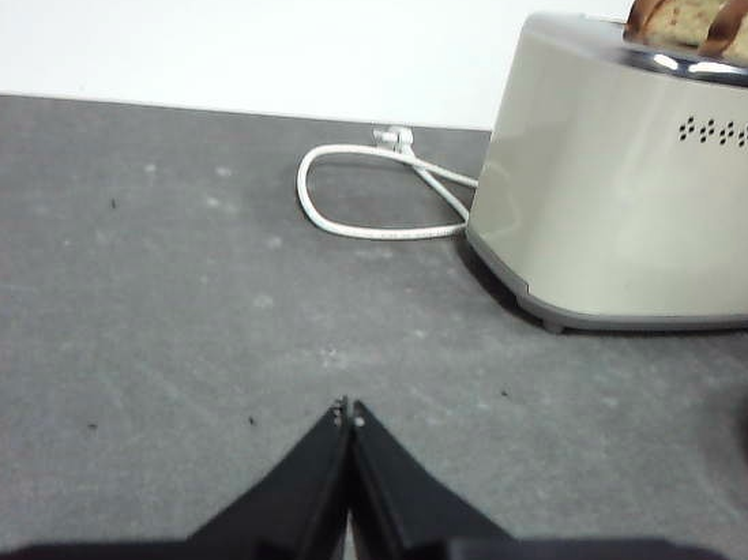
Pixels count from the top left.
If the toaster at (624, 206) were pushed to the left in the image, would it end up nearer the photo's centre?
Answer:
yes
Which side, left or right, should the arm veer to deliberately nudge the toaster at (624, 206)?
Answer:
right
